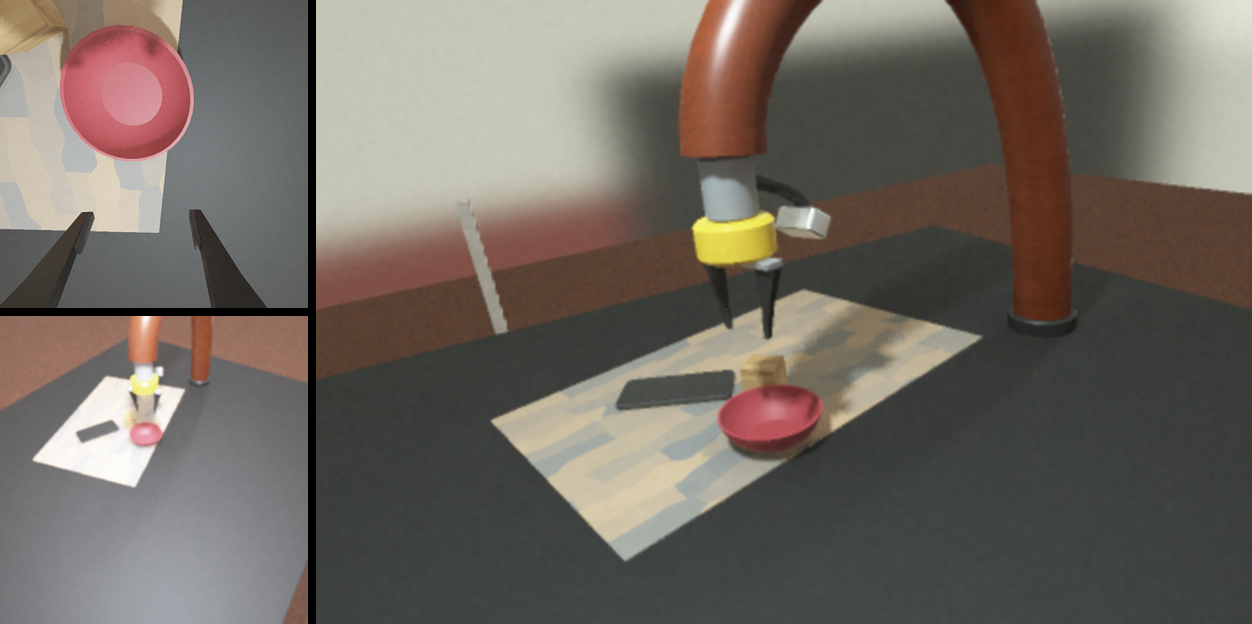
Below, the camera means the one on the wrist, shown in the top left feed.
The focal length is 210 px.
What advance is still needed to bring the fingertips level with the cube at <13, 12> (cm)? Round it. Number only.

9

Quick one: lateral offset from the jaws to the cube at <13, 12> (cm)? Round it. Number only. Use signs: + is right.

-9

